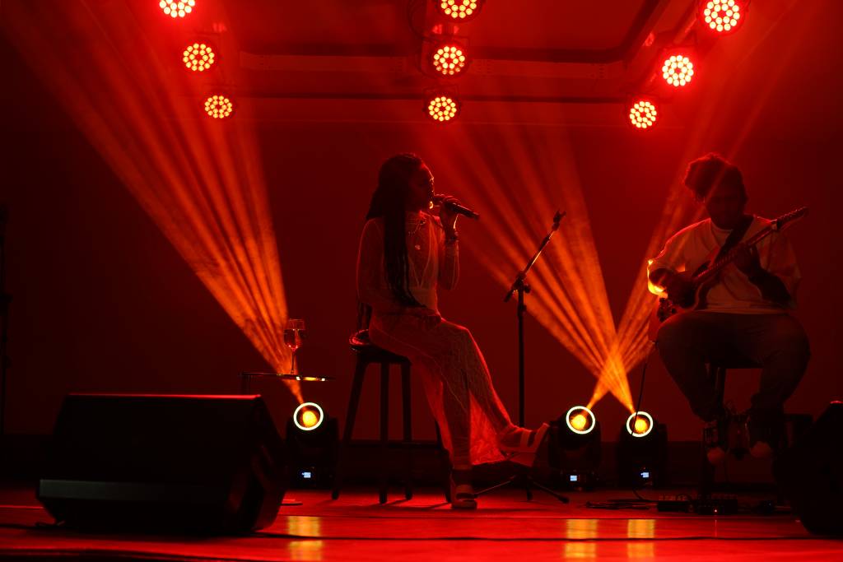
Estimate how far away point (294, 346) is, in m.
3.721
